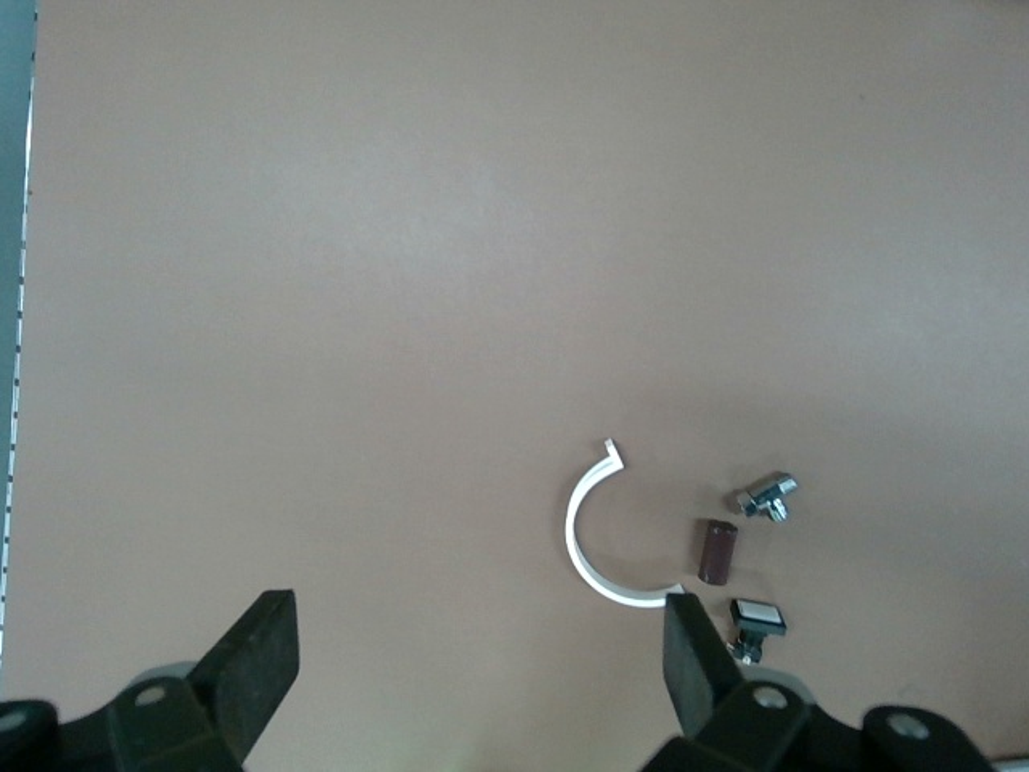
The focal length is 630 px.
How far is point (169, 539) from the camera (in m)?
0.728
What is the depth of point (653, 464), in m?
0.651
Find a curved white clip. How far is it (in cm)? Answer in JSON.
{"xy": [645, 599], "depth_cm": 65.3}
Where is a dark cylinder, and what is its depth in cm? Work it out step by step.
Position in the image: (719, 539)
Edges: (711, 582), (724, 521)
Apparent span = sqrt((724 - 711)^2 + (582 - 521)^2) = 62 px
Physical span ≈ 6.5 cm
Distance from the camera = focal length * physical span / apparent span = 630 * 6.5 / 62 = 66.0 cm
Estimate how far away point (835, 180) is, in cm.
59.2
